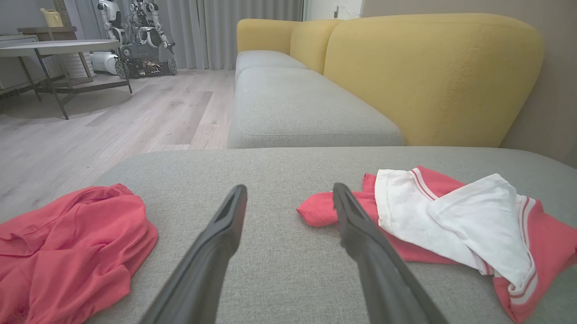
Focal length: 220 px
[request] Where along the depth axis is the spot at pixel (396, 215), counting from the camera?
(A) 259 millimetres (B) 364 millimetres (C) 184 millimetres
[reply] (A) 259 millimetres
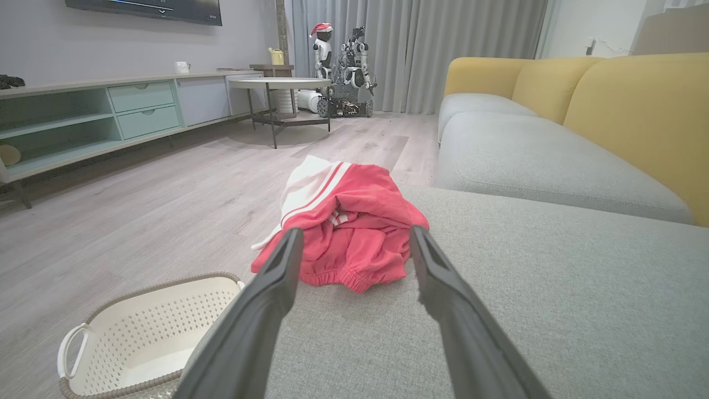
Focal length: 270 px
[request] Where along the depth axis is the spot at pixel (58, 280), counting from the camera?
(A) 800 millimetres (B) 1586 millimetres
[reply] (A) 800 millimetres
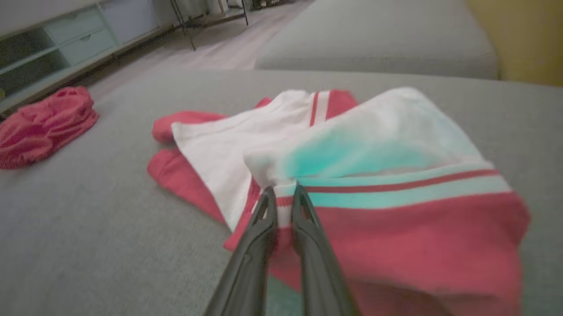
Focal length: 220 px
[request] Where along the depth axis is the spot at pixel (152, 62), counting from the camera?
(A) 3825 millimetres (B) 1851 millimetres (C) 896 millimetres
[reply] (B) 1851 millimetres
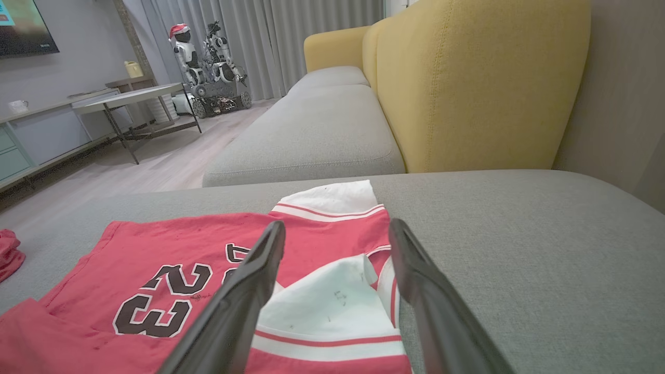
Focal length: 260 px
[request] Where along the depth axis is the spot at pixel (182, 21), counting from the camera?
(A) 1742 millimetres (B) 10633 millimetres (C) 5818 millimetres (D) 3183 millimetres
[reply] (D) 3183 millimetres
